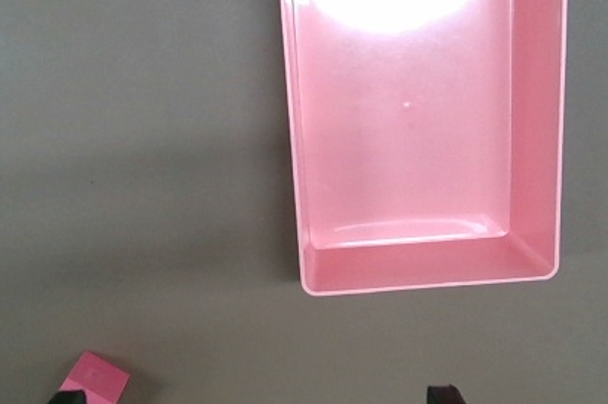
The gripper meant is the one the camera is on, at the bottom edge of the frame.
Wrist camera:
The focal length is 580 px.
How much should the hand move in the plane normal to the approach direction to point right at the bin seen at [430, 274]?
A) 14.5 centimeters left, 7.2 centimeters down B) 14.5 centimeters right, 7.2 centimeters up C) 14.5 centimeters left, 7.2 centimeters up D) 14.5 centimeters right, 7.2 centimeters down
D)
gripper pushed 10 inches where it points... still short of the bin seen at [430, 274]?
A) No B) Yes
B)
